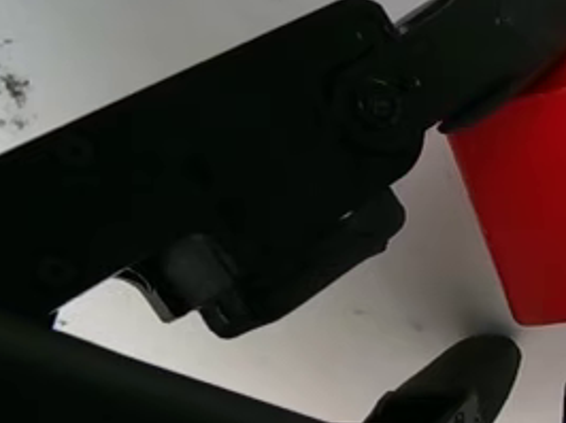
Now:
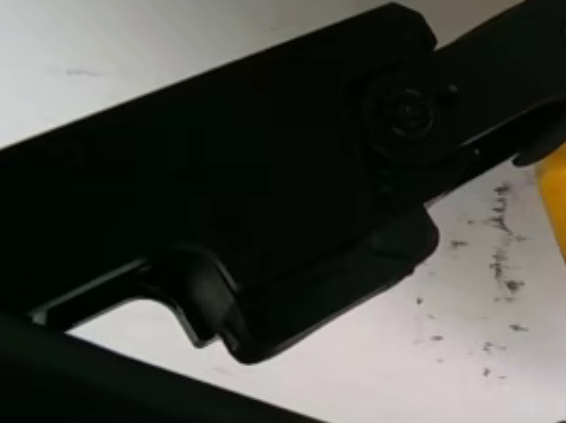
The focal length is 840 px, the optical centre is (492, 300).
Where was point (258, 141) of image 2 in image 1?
on the gripper
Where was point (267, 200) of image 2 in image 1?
on the gripper
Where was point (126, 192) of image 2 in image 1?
on the gripper
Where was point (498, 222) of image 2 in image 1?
out of view
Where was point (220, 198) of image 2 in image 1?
on the gripper
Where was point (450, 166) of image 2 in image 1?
on the gripper
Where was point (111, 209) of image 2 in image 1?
on the gripper
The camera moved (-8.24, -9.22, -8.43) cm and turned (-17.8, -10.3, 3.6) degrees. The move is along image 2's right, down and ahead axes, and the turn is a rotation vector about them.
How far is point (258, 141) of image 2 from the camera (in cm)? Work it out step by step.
In image 1: it moves with the camera, so can't triangulate
Depth by eye ≈ 8.3 cm
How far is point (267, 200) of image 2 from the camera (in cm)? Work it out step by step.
In image 1: it moves with the camera, so can't triangulate
Depth by eye ≈ 8.3 cm
